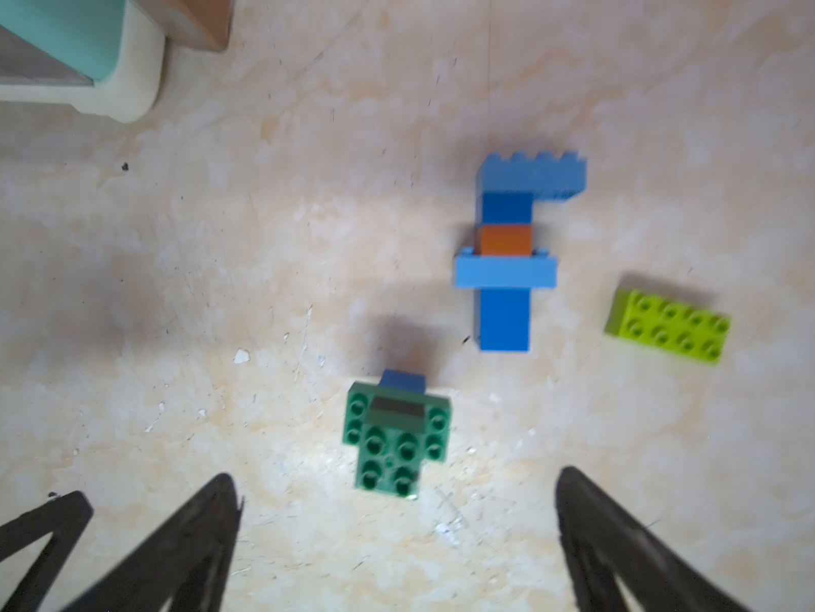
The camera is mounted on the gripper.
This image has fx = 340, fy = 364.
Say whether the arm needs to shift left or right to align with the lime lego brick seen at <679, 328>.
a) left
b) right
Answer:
b
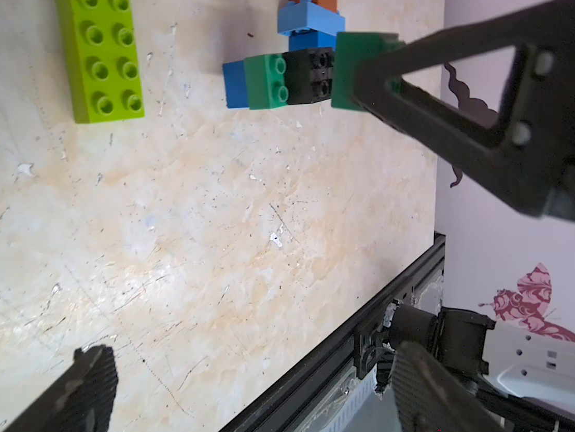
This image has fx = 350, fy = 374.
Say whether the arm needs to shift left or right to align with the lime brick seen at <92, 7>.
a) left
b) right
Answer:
a
